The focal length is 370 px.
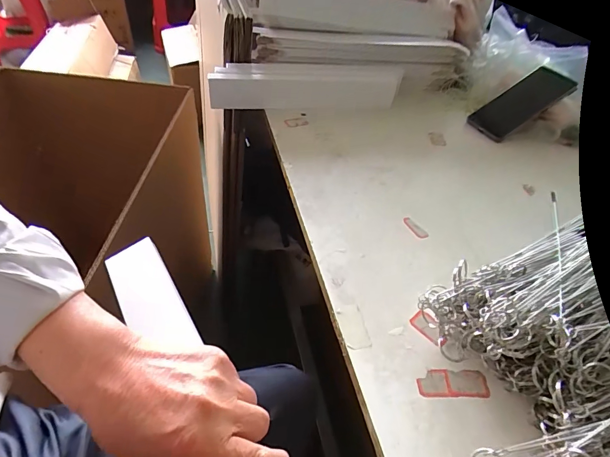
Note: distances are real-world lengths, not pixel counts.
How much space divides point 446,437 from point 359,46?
565 millimetres

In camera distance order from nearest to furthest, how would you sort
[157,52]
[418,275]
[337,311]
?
[337,311] < [418,275] < [157,52]

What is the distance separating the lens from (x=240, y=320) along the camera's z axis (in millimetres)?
1127

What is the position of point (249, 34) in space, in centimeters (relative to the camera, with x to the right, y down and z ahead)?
(-8.4, -29.3, 56.4)

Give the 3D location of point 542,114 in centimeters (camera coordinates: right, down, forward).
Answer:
(36.8, -17.7, 57.9)

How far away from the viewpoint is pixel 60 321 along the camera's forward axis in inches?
10.13

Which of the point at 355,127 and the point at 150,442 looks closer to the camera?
the point at 150,442

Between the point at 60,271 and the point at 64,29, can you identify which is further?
the point at 64,29

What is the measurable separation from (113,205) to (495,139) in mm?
919

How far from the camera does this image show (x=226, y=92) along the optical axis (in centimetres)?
58.9

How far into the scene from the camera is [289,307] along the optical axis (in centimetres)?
108.2

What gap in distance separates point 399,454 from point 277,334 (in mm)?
859

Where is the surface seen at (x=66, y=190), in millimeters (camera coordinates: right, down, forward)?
(-630, -100, 988)

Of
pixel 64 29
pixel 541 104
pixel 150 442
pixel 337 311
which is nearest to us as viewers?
pixel 150 442

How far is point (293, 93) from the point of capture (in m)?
0.57

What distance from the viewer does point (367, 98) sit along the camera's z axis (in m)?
0.61

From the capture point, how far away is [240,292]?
110.8 centimetres

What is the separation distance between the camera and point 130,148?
90.7 cm

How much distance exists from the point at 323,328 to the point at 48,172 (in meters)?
0.83

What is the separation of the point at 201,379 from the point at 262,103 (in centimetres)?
45.7

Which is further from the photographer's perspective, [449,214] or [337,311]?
[449,214]

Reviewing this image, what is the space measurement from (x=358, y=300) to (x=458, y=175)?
0.902 ft

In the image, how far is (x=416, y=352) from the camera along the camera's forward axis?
33.7cm
